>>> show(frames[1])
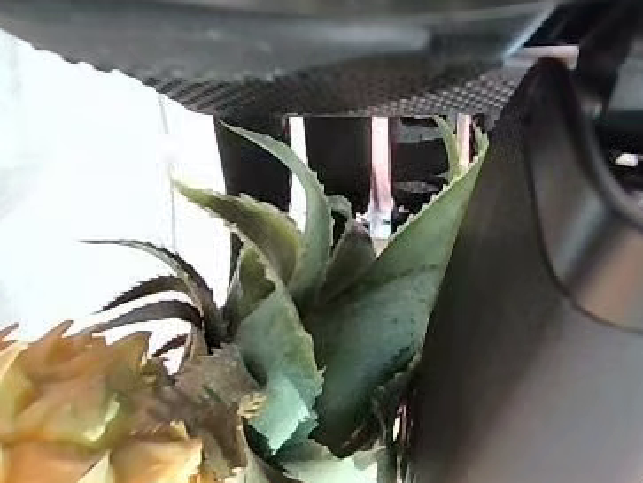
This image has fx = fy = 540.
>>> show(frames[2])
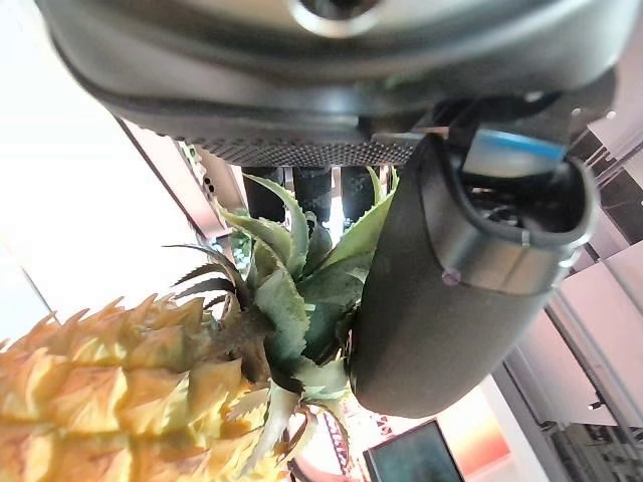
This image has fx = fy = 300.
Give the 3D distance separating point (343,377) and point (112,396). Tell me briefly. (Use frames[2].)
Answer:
The distance is about 6.5 cm.
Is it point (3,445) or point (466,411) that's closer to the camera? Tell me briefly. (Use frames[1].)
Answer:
Point (466,411), I think.
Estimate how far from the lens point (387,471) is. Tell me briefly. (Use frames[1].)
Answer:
9.3 cm from the camera.
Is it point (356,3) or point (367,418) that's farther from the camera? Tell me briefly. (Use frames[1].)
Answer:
Point (367,418) sits farther back.
